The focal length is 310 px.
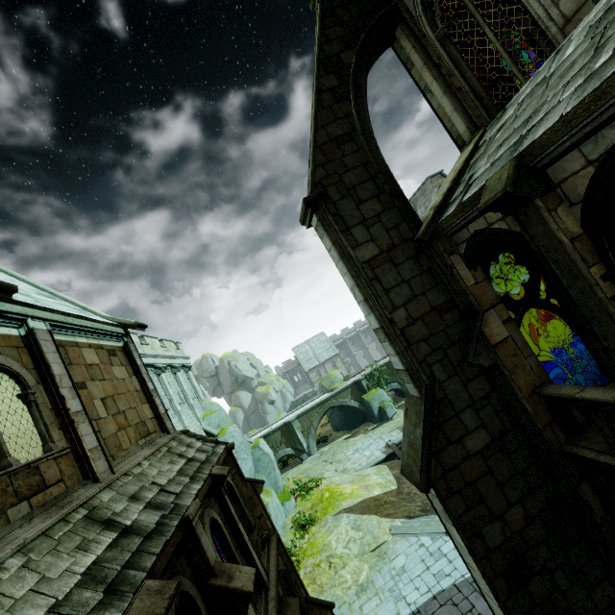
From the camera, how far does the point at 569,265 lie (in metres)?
4.59

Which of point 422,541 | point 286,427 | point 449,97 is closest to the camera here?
point 449,97

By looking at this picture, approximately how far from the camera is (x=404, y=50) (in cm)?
884

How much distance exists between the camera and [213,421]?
78.5ft

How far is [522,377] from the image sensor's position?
21.9 feet

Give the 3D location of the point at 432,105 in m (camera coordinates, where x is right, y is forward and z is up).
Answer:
(3.61, 8.85, 5.82)

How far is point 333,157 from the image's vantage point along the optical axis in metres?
7.36

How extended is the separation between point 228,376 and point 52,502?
64177 millimetres

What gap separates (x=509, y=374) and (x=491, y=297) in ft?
5.60

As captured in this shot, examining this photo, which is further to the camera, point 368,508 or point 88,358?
point 368,508

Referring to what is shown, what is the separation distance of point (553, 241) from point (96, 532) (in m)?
8.51

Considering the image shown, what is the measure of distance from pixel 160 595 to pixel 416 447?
16.6ft

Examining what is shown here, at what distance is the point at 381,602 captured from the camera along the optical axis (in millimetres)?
13266

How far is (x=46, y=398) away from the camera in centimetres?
630

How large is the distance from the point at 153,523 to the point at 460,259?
27.1 ft

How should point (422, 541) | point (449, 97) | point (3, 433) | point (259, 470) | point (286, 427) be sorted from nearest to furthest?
1. point (449, 97)
2. point (3, 433)
3. point (422, 541)
4. point (259, 470)
5. point (286, 427)

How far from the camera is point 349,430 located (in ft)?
121

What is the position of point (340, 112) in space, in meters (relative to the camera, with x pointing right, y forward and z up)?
(0.82, 7.60, 4.81)

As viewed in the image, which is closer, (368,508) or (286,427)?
(368,508)

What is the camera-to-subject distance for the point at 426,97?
8898 mm

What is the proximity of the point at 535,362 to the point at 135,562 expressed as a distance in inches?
329

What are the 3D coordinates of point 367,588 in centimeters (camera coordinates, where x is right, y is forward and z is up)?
(280, 1436, -1313)
